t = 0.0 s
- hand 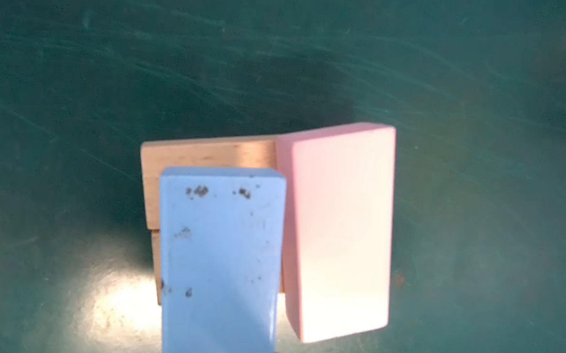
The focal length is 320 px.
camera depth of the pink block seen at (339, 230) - 99 mm
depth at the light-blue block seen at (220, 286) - 75 mm
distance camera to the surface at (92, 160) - 95 mm
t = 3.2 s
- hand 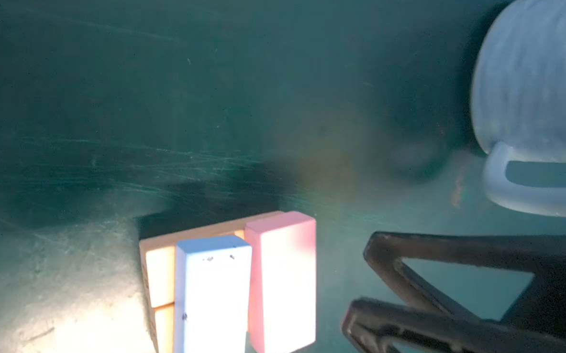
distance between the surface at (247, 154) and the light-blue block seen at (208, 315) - 71 mm
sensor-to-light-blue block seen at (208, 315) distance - 124 mm
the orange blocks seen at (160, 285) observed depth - 125 mm
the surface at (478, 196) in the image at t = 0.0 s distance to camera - 149 mm
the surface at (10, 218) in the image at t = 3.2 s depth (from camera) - 100 mm
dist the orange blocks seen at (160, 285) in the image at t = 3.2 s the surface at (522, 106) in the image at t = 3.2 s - 225 mm
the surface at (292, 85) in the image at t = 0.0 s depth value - 113 mm
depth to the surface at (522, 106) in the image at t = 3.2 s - 225 mm
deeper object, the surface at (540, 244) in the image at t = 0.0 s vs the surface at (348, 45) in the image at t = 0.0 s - the surface at (540, 244) in the image at t = 0.0 s
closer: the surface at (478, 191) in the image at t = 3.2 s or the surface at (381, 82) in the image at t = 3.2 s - the surface at (381, 82) in the image at t = 3.2 s
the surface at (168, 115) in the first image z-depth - 101 mm
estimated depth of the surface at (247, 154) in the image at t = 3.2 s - 156 mm
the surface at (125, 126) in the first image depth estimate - 97 mm
